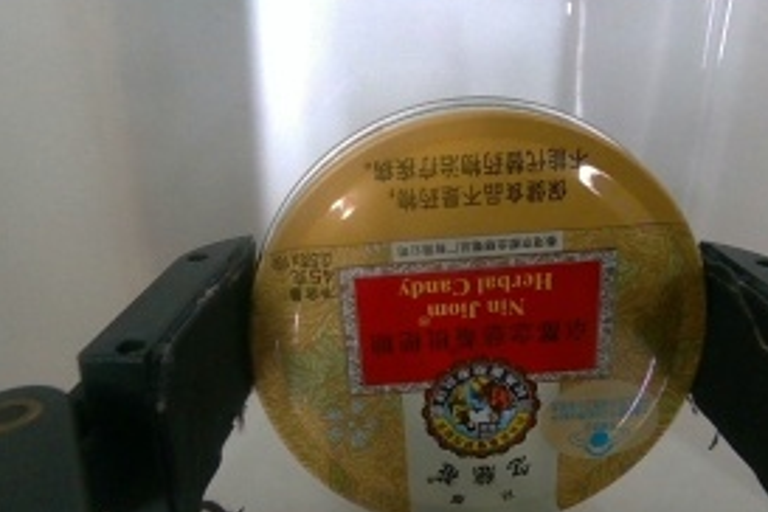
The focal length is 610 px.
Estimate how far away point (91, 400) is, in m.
0.07
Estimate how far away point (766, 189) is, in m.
0.17
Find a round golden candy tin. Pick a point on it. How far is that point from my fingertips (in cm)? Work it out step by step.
Where the fingertips would meet: pixel (457, 296), depth: about 11.2 cm
Round golden candy tin: pixel (479, 291), depth: about 8.3 cm
Ahead = object depth - fingertip depth = 8.3 - 11.2 = -2.9 cm
Right of the fingertips: about 0.1 cm
Down from the fingertips: about -0.3 cm
Distance = sqrt(ahead^2 + right^2 + down^2) = sqrt((-2.9)^2 + 0.1^2 + (-0.3)^2) = 2.9 cm
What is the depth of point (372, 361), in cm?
8.5
